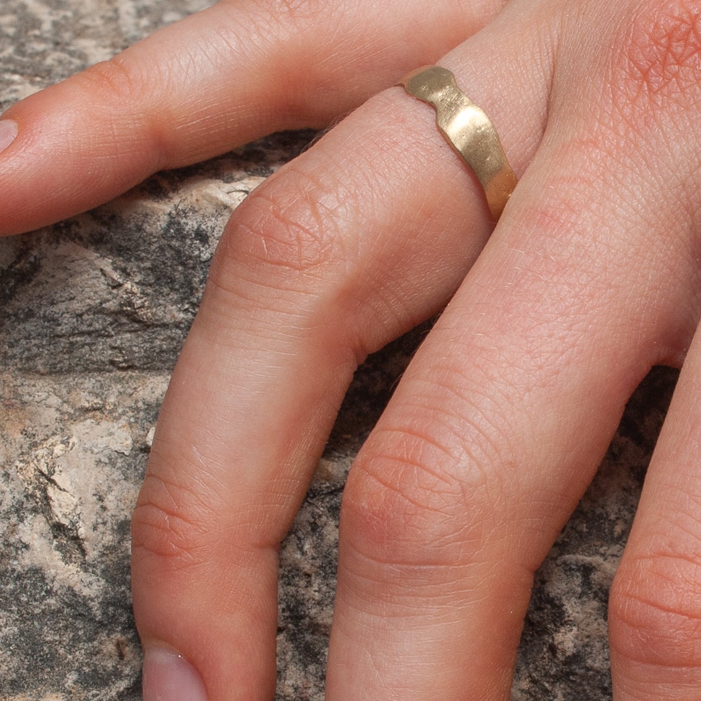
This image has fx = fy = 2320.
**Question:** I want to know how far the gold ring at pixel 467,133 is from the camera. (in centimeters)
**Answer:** 26.7

